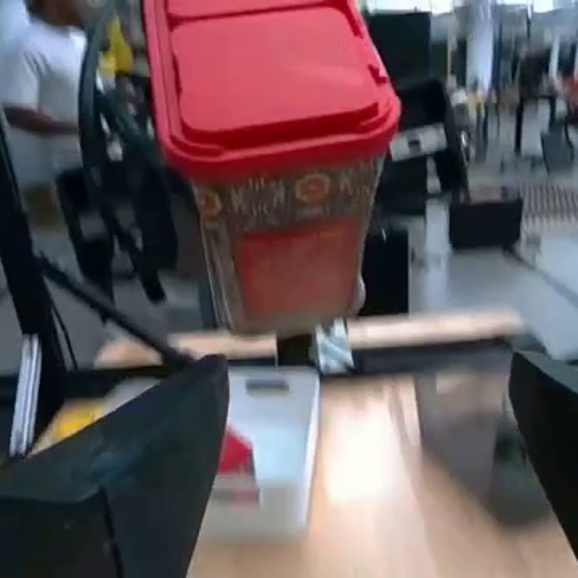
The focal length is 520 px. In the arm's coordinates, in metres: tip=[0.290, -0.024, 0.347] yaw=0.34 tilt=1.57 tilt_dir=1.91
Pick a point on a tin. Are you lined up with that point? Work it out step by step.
Tin: at (273, 153)
Going straight down, the gripper lands at: (368, 376)
Error right in the picture ≈ -0.016 m
Error up in the picture ≈ -0.001 m
Picture right, in the arm's axes = (cos(yaw), sin(yaw)) = (cos(0.34), sin(0.34)) = (0.943, 0.333)
Picture up, in the arm's axes = (-sin(yaw), cos(yaw)) = (-0.333, 0.943)
Move = error right × picture right + error up × picture up = -0.016 × (0.943, 0.333) + (-0.001) × (-0.333, 0.943) = (-0.015, -0.006) m
Target = tip + move = (0.290, -0.024) + (-0.015, -0.006) = (0.275, -0.030) m
Length of the move = √((-0.015)² + (-0.006)²) = 0.016 m
Lined up (within 0.02 m)? 0.016 < 0.02, so yes
